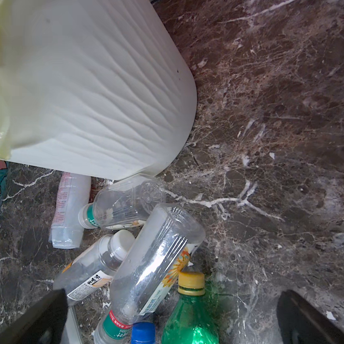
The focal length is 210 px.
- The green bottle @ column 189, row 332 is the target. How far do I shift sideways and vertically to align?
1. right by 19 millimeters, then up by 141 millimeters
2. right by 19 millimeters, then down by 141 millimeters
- 2.
